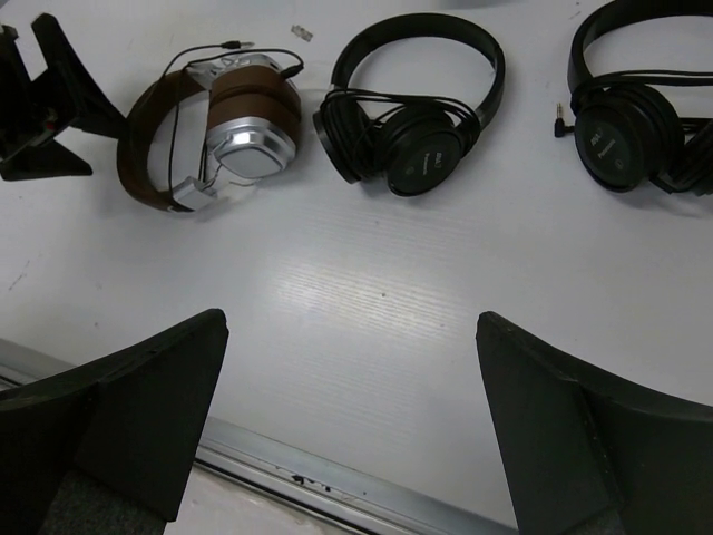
The distance from the fingertips to the headphones at x=414, y=144 is 19.4 centimeters.
